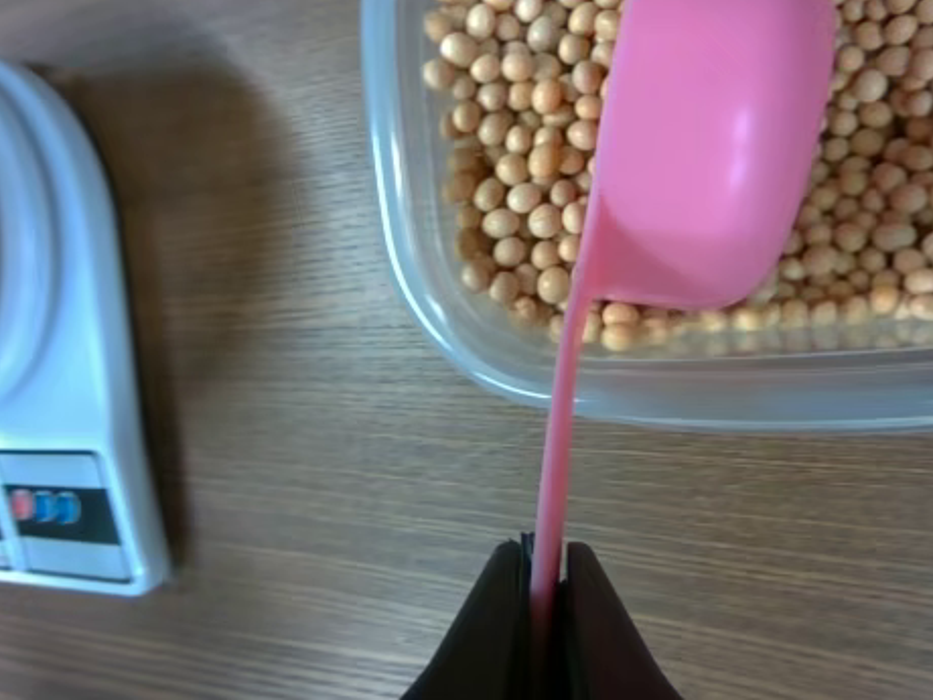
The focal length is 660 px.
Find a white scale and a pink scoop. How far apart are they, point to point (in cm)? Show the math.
White scale: pixel (31, 510), depth ≈ 26.6 cm
Pink scoop: pixel (721, 72), depth ≈ 10.8 cm
Offset across the image ≈ 26.5 cm
Depth offset = 26.6 − 10.8 = 15.8 cm
Distance = √(offset across the image² + depth offset²) = √(26.5² + 15.8²) = 30.9 cm
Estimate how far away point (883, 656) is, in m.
0.175
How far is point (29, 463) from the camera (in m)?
0.260
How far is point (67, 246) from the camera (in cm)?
23.7
